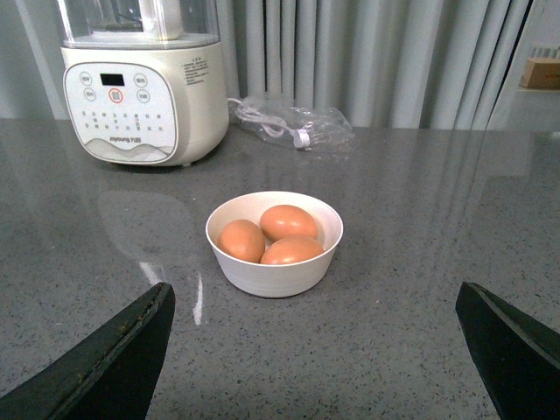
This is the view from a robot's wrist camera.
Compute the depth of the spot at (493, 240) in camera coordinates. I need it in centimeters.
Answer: 36.7 centimeters
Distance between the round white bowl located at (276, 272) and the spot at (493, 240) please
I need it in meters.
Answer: 0.254 meters
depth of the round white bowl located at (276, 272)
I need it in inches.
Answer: 10.2 inches
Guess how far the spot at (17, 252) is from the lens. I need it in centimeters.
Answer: 34.5 centimeters
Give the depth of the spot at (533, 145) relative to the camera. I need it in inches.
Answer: 24.3 inches
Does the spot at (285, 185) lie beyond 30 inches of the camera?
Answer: No
